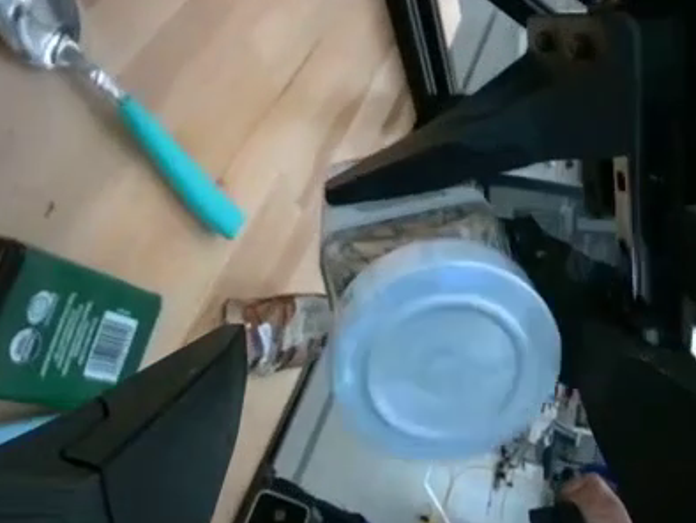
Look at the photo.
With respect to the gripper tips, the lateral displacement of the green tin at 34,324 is 13.7 cm left.
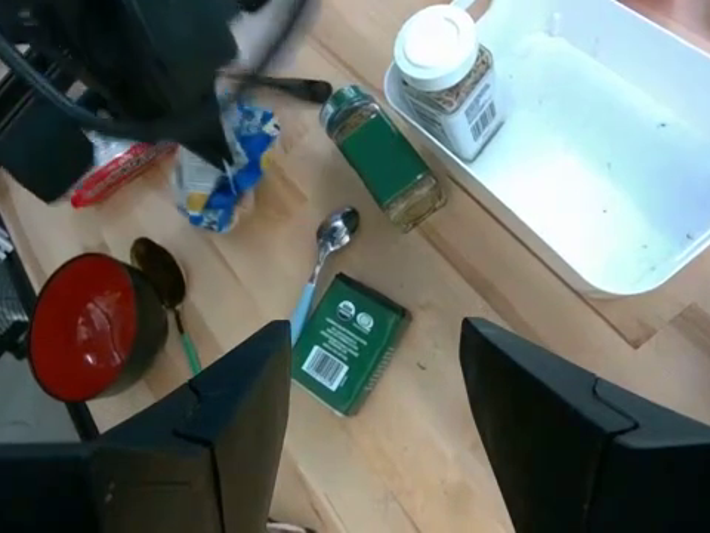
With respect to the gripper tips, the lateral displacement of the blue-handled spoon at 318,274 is 2.8 cm left.
